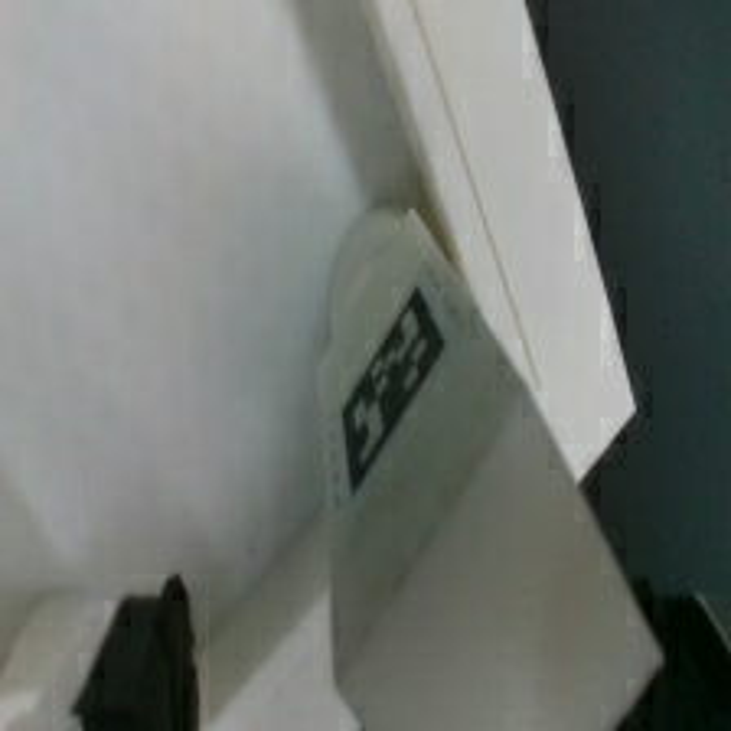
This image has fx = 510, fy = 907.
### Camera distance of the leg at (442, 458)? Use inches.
2.6 inches

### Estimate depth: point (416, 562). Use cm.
6.1 centimetres

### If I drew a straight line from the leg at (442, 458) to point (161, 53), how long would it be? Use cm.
10.2 centimetres

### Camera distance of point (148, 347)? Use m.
0.144 metres

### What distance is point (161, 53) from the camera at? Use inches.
5.1 inches

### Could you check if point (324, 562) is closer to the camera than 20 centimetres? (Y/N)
Y

